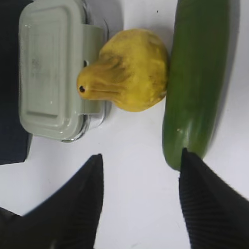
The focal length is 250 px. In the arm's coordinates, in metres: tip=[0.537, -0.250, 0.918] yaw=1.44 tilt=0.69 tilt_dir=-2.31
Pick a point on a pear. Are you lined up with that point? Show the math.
Pear: at (127, 70)
Going straight down, the gripper lands at: (209, 141)
Gap right in the image ≈ -0.055 m
Gap up in the image ≈ 0.056 m
Image right, in the arm's axes = (cos(yaw), sin(yaw)) = (cos(1.44), sin(1.44)) = (0.130, 0.991)
Image up, in the arm's axes = (-sin(yaw), cos(yaw)) = (-0.991, 0.130)
Move = gap right × image right + gap up × image up = -0.055 × (0.130, 0.991) + 0.056 × (-0.991, 0.130) = (-0.063, -0.047) m
Target = tip + move = (0.537, -0.250) + (-0.063, -0.047) = (0.474, -0.297) m
Length of the move = √((-0.063)² + (-0.047)²) = 0.079 m
Lined up (within 0.02 m)? 0.079 ≥ 0.02, so no
